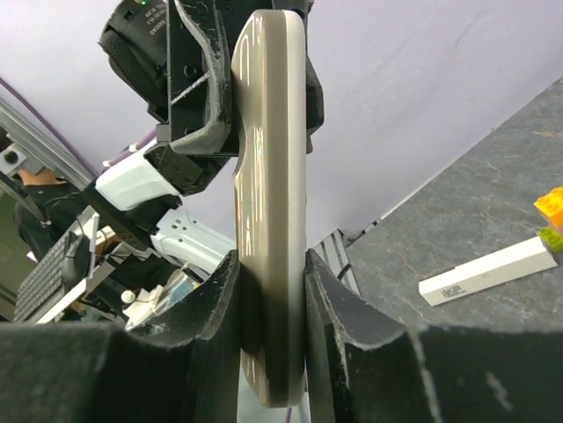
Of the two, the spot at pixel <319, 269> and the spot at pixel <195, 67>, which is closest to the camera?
the spot at pixel <319, 269>
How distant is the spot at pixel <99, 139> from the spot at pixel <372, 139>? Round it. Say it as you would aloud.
fifty-four centimetres
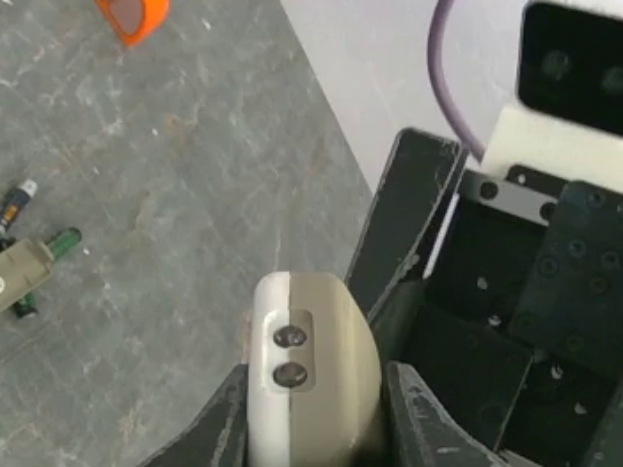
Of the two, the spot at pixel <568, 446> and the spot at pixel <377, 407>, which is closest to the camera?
the spot at pixel <377, 407>
